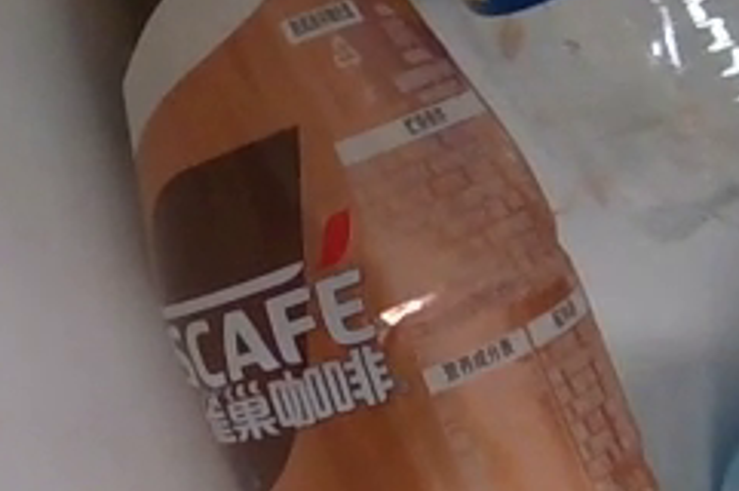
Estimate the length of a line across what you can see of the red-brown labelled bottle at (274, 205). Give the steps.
Physical size ≈ 5.2 cm
Edge pixels: (148, 260), (491, 111)
Size in the image = √((491 − 148)² + (260 − 111)²) = 374 px
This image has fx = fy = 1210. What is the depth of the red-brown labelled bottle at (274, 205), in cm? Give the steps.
Depth = focal length × physical size / size in the image = 1210 × 5.2 / 374 = 16.8 cm
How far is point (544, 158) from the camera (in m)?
0.239
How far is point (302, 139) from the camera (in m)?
0.157
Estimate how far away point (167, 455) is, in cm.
19.7
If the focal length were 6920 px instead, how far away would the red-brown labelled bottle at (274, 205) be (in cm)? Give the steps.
Depth = focal length × physical size / size in the image = 6920 × 5.2 / 374 = 96.2 cm
